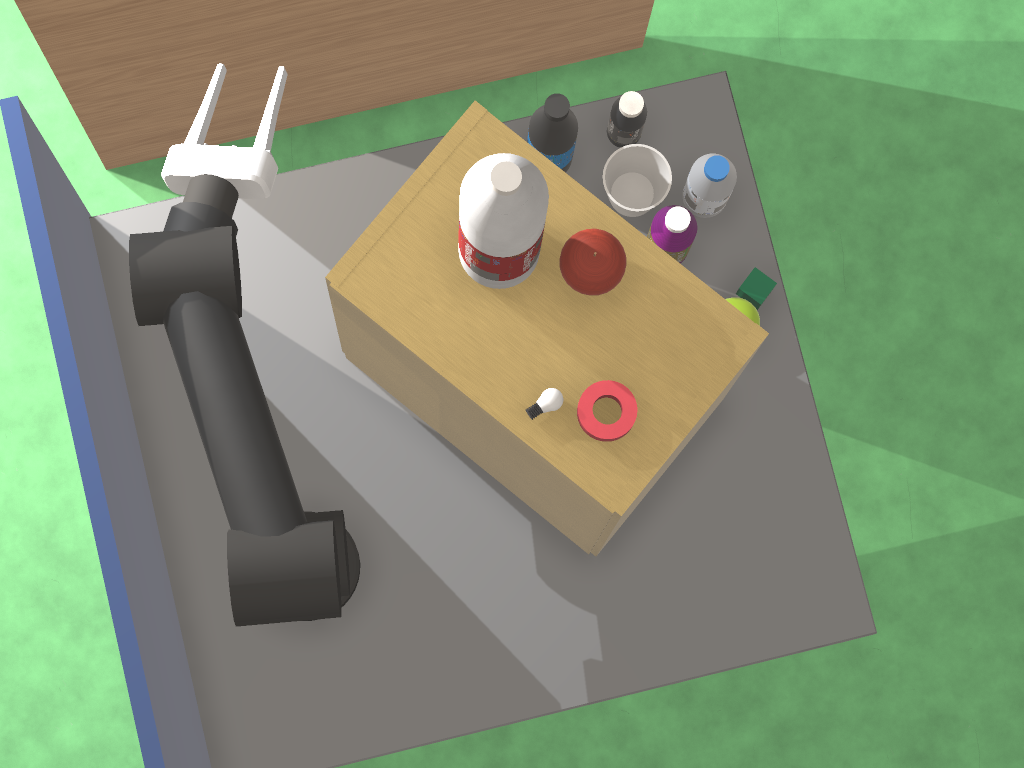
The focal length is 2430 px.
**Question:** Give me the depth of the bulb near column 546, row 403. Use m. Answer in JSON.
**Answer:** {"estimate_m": 2.57}

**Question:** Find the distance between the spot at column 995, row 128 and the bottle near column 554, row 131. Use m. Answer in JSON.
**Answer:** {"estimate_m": 1.17}

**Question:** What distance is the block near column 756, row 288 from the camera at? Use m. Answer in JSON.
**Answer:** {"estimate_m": 3.04}

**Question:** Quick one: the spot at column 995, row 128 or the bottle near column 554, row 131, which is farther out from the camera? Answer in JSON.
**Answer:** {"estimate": "spot at column 995, row 128"}

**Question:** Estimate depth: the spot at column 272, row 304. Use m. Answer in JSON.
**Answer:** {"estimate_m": 3.06}

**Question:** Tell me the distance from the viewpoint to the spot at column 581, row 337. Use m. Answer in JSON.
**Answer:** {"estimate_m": 2.61}

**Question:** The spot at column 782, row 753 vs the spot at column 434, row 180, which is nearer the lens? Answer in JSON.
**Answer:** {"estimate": "spot at column 434, row 180"}

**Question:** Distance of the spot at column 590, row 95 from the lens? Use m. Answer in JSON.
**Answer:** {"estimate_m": 3.83}

